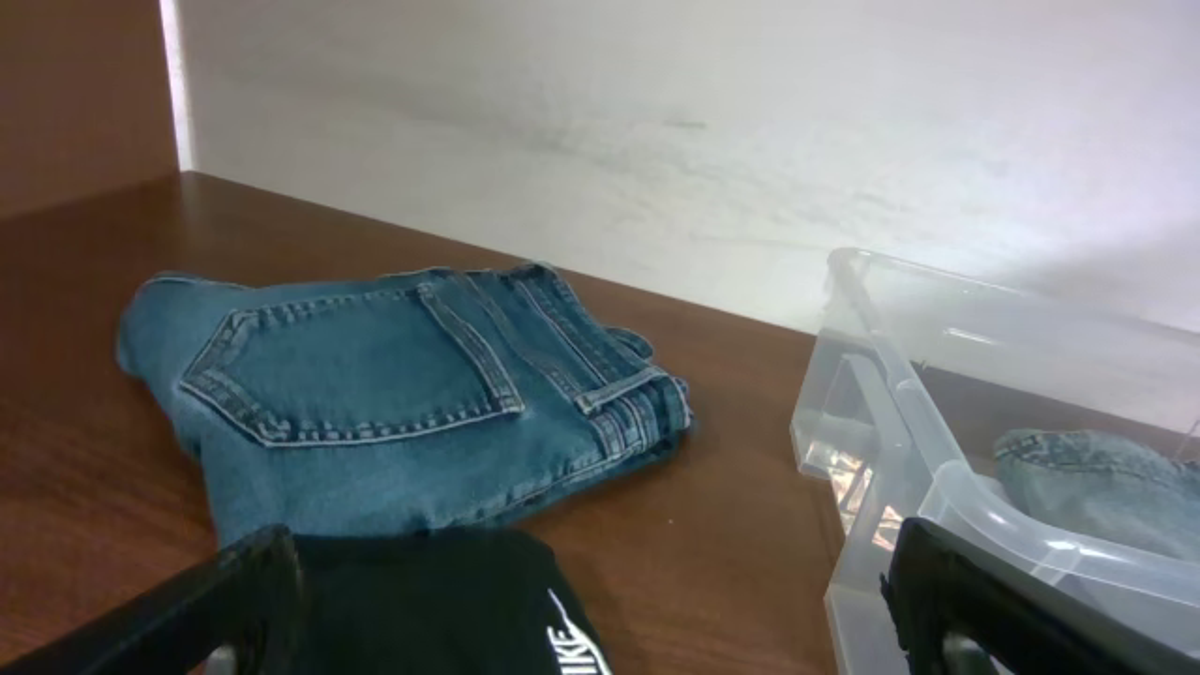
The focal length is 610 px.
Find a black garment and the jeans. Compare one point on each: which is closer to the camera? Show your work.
Black garment: at (452, 602), depth ≈ 24.5 cm
Jeans: at (402, 404), depth ≈ 31.1 cm
Comparison: 24.5 < 31.1
Answer: black garment
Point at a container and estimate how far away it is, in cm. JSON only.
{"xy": [957, 359], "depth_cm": 42.5}
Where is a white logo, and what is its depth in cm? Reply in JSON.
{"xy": [576, 640], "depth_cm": 24.1}
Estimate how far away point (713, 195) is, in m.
0.581
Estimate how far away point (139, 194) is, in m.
0.600
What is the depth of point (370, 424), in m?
0.294
